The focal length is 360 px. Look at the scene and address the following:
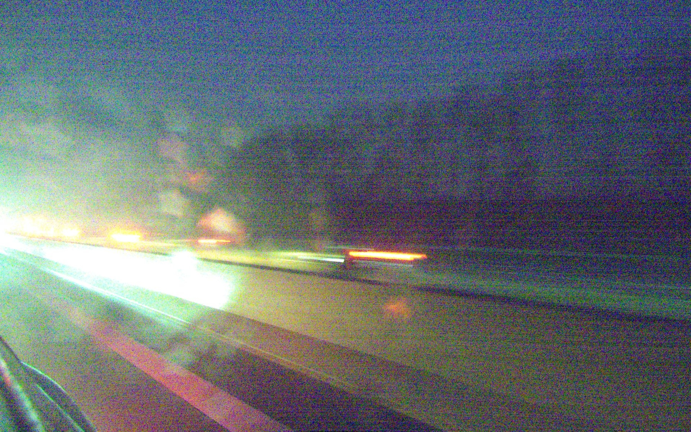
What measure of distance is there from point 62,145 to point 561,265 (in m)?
29.4

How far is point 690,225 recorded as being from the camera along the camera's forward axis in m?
24.6

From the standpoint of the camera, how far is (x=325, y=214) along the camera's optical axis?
4867 cm

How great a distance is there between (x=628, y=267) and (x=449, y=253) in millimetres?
17435

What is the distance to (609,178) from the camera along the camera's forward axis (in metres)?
30.4

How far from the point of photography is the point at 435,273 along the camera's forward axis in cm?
1239

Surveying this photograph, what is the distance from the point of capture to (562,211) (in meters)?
31.1

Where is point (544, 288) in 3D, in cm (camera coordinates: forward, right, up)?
(1160, 660, -230)

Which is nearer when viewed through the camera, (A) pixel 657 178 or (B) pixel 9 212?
(B) pixel 9 212

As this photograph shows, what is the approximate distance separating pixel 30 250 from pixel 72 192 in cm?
1658

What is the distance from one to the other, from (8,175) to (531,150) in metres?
40.5

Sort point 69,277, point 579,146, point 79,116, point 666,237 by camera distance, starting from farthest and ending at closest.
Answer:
point 579,146 > point 666,237 > point 69,277 > point 79,116

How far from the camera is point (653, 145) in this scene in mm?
30402

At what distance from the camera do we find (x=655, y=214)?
26883mm

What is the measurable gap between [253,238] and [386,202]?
2208 centimetres

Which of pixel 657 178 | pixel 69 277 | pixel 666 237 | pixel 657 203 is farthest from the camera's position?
pixel 657 178

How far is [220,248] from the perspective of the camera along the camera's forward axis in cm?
2848

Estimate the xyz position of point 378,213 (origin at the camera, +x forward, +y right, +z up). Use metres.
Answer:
(43.62, 4.63, 0.15)

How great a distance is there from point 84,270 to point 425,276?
998cm

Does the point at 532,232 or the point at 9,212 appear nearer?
the point at 9,212

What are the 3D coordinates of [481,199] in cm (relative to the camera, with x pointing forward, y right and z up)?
(3751, 1480, 153)

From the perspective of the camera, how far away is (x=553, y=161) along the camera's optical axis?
35260mm
